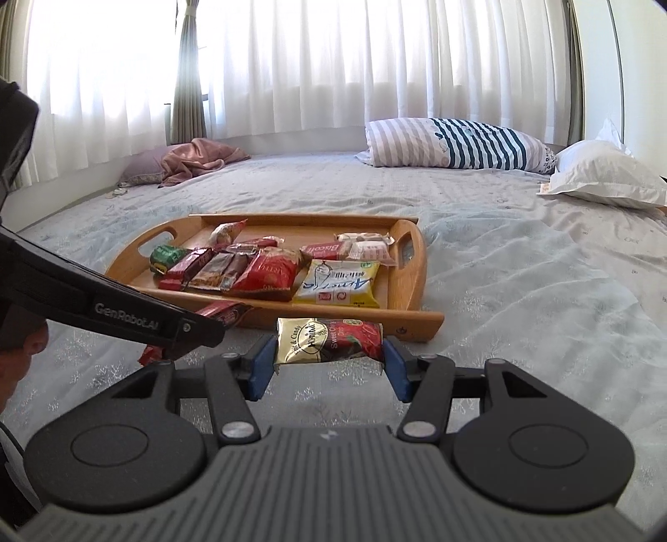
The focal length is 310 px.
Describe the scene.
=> A black gripper with blue pads holds a small wrapped packet above a bed with a pale cover. Behind it is a wooden tray of assorted packaged snacks. Pillows and a folded cloth lie further back, in front of windows with sheer white curtains.
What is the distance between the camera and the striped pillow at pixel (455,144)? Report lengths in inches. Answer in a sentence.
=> It's 45.0 inches away.
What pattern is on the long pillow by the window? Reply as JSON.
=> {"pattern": "stripes"}
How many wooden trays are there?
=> There is one wooden tray.
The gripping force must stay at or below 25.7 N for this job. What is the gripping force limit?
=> 25.7 N
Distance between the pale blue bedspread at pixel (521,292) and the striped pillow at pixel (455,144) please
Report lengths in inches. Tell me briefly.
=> Just about 41.9 inches.
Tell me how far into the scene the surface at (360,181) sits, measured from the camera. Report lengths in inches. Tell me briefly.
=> About 33.9 inches.
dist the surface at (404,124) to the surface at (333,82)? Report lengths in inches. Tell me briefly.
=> About 22.5 inches, straight-line.
